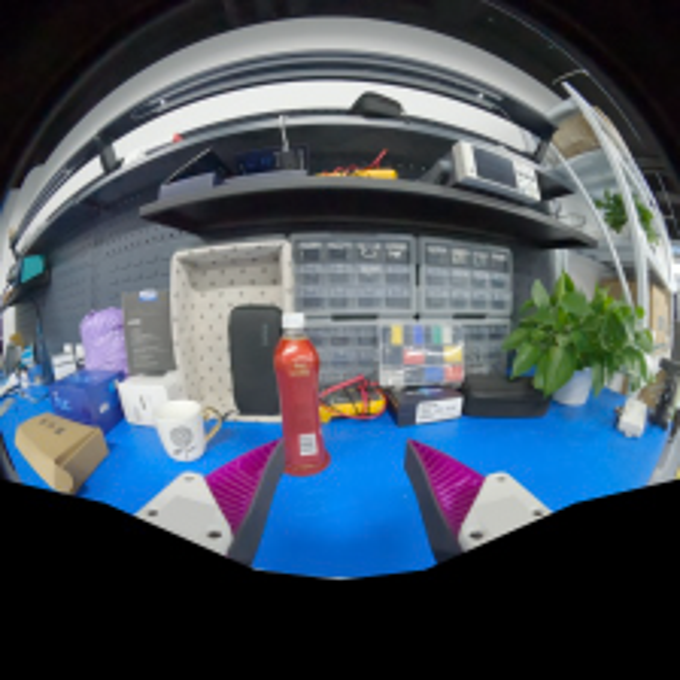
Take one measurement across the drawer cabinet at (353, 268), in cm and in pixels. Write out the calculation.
Actual size ≈ 17.1 cm
Endpoints: (353, 238), (353, 314)
Size in the image = 314 - 238 = 76 px
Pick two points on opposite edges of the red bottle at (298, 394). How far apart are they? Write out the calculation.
Actual size ≈ 4.8 cm
Endpoints: (281, 396), (317, 392)
Size in the image = √((317 - 281)² + (396 - 392)²) = 36 px
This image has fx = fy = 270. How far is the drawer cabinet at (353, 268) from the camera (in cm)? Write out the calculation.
Depth = focal length × actual size / size in the image = 270 × 17.1 / 76 = 60.8 cm
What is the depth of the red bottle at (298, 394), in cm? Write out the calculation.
Depth = focal length × actual size / size in the image = 270 × 4.8 / 36 = 36.0 cm
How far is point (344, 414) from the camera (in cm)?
51.6
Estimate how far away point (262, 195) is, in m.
0.427
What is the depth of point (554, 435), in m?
0.359
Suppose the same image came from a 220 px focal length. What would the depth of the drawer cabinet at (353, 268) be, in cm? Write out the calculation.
Depth = focal length × actual size / size in the image = 220 × 17.1 / 76 = 49.5 cm
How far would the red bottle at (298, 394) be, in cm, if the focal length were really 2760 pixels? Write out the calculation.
Depth = focal length × actual size / size in the image = 2760 × 4.8 / 36 = 368.0 cm
